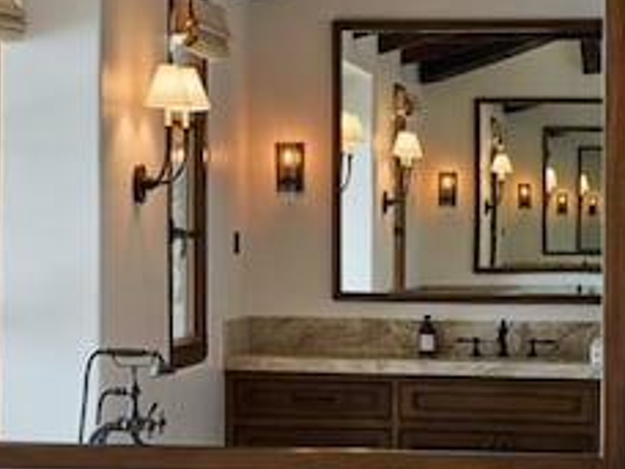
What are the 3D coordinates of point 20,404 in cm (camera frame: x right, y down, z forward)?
(-44, 26, 334)

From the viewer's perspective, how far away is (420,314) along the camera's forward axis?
3.32 meters

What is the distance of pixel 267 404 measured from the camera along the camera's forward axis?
3.29 metres

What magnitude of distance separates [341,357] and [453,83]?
0.44 meters

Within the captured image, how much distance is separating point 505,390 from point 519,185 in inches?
11.9

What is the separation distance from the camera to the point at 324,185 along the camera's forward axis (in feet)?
11.0

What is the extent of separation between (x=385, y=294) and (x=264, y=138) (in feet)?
0.98

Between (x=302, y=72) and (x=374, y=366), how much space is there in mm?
455

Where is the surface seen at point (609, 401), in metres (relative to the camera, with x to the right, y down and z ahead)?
(0.43, 0.24, 3.22)

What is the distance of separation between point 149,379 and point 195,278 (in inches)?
6.6

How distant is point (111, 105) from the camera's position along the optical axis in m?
3.36

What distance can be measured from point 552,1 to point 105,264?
2.55ft

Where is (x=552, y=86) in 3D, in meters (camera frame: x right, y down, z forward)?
(0.35, -0.22, 3.24)

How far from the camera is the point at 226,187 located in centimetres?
335

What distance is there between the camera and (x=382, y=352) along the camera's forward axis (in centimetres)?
330

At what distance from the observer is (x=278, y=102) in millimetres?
3352

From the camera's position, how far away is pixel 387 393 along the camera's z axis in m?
3.29

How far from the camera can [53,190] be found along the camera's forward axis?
337cm
